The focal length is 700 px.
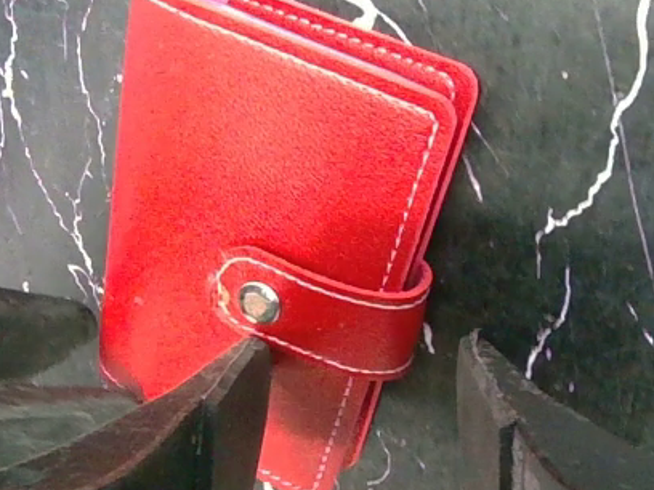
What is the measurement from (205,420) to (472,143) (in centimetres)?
7.4

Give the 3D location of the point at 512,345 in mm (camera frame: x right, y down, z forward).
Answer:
(40, 22, 146)

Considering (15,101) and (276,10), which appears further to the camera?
(15,101)

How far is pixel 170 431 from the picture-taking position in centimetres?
9.2

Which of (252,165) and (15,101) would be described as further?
(15,101)

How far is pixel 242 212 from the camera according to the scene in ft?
0.479

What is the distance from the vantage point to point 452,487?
16.6 cm

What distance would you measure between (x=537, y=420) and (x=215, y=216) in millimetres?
83

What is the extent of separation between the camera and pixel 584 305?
0.444 ft

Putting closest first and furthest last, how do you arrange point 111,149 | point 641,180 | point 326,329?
point 641,180 → point 326,329 → point 111,149

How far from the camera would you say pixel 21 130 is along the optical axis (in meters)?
0.200

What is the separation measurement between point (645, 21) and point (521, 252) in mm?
48

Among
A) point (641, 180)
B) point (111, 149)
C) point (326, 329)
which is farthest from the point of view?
point (111, 149)

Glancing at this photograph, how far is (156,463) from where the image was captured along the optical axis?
8.2 centimetres

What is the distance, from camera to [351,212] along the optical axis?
0.444 feet

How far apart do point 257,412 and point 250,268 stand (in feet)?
0.102

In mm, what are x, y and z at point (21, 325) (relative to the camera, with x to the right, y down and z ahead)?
(-80, 22, 191)

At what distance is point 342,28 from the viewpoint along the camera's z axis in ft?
0.452

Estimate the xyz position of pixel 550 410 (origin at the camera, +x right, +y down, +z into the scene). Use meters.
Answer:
(0.032, 0.024, 0.096)

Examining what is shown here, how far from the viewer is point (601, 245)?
13.0 cm

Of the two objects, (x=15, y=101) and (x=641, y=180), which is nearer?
(x=641, y=180)

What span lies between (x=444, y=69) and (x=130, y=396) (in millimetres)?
111

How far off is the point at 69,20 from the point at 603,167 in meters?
0.132
